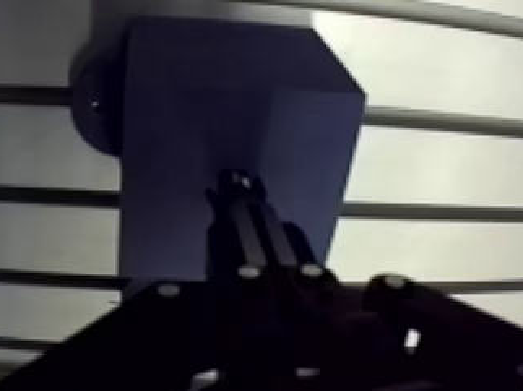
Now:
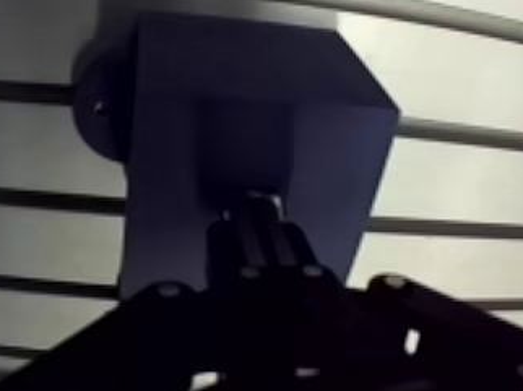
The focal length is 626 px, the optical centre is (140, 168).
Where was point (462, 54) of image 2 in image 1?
[434, 46]
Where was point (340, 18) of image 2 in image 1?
[314, 16]
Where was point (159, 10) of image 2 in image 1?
[147, 15]
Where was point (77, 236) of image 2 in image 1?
[76, 229]
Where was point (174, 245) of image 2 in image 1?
[165, 231]
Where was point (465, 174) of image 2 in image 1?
[443, 160]
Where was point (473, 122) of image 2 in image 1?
[448, 110]
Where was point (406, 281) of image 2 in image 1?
on the gripper
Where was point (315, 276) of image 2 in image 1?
on the gripper
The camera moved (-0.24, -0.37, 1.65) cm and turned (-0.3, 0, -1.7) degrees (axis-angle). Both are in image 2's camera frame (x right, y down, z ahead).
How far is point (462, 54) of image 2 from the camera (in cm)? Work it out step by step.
In image 1: (434, 46)
Lens distortion: too large to triangulate
Depth ≈ 22.4 cm
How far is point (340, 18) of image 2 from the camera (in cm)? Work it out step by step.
In image 1: (314, 16)
Lens distortion: too large to triangulate
Depth ≈ 22.0 cm
